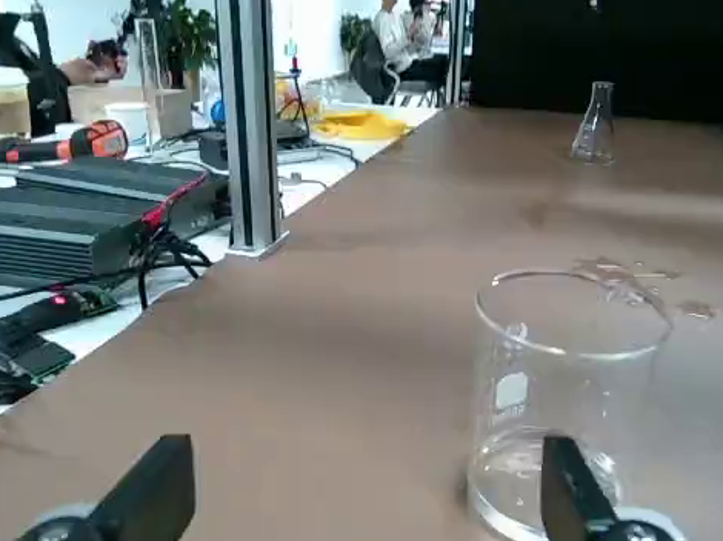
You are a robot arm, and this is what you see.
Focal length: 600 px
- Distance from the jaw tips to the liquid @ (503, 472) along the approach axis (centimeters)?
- 13.2 centimeters
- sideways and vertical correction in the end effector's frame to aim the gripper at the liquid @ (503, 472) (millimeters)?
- 56 millimeters right, 77 millimeters down
